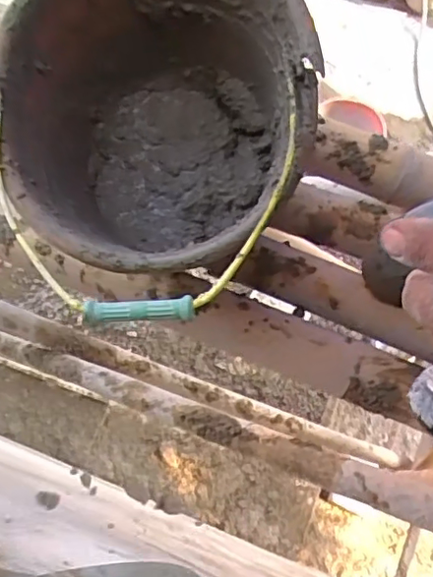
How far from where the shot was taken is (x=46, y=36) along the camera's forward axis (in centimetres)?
52.2

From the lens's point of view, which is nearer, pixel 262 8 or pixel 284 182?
pixel 284 182

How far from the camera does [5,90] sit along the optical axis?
468mm

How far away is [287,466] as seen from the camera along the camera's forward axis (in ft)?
3.086

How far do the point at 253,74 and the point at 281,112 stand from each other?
96 millimetres

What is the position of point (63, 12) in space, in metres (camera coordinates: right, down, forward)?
(-0.136, -0.246, 0.523)

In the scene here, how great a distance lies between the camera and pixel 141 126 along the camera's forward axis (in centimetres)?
63.9

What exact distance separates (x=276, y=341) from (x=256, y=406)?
1113 millimetres

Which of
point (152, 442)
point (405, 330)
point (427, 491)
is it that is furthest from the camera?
point (152, 442)

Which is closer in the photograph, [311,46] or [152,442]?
[311,46]

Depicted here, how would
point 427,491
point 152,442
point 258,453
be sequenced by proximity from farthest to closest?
1. point 152,442
2. point 258,453
3. point 427,491

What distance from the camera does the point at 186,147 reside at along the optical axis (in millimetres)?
637

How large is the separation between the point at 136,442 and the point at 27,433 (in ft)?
1.604

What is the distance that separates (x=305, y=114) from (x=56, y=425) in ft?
8.013

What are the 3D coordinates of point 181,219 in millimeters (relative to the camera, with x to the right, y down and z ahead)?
(-37, -74, 627)

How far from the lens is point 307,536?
8.665 ft

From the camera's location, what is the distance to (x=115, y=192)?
638 mm

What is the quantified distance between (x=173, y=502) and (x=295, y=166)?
2340mm

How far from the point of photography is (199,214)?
2.059 feet

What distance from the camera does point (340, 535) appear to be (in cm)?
270.9

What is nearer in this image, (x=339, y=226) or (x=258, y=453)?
(x=339, y=226)

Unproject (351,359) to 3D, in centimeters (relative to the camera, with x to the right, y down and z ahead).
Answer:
(14.0, 7.3, 60.7)

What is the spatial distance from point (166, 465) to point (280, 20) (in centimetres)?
234.9
